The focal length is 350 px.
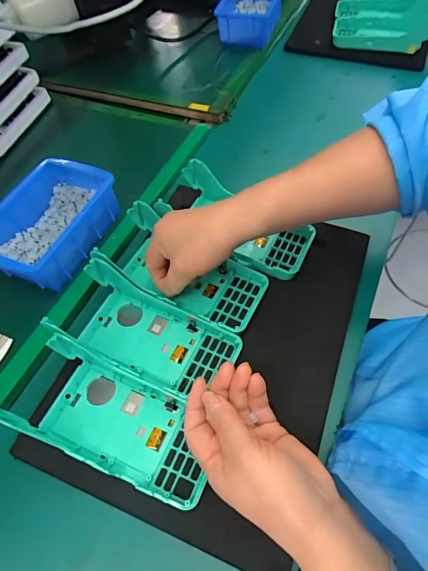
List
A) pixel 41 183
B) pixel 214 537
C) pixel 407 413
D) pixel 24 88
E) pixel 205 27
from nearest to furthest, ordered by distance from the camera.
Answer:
1. pixel 407 413
2. pixel 214 537
3. pixel 41 183
4. pixel 24 88
5. pixel 205 27

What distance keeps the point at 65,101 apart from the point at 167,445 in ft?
1.827

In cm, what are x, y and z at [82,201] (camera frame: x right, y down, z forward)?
(-15.7, -10.1, 43.1)

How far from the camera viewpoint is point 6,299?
1.299ft

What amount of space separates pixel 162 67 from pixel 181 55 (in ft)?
0.139

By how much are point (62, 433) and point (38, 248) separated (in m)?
0.203

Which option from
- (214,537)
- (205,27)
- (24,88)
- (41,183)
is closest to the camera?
(214,537)

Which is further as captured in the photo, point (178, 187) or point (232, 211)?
point (178, 187)

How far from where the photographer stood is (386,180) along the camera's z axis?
0.280 m

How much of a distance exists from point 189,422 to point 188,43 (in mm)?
672

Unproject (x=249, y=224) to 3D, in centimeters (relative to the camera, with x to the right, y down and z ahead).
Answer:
(3.1, -5.2, 29.8)

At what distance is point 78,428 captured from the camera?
31.2cm

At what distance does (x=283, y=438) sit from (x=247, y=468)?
5.5 centimetres

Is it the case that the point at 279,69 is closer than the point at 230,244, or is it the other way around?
the point at 230,244

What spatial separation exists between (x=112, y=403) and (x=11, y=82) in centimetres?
51.8

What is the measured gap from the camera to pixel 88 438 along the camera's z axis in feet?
1.006

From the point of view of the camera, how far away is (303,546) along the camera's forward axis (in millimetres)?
205

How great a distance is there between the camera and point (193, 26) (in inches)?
32.01

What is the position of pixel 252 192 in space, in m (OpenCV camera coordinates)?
(0.034, -0.080, 0.304)

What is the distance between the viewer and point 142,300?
37.8cm

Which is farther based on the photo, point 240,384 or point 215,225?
point 215,225

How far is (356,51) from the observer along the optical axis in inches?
24.38

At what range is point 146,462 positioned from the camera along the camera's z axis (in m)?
0.295
